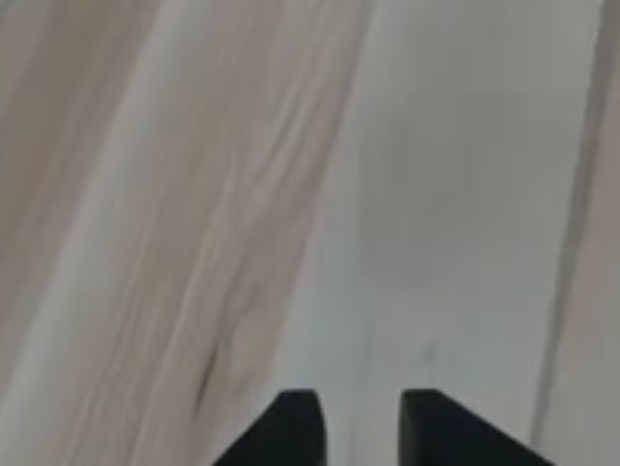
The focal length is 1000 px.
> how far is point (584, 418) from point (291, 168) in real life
6.8 centimetres.
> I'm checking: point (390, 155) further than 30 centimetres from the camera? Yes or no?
No.
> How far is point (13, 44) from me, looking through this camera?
20.5 centimetres.
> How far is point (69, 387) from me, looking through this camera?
16.9 centimetres.
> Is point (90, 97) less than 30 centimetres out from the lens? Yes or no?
Yes.
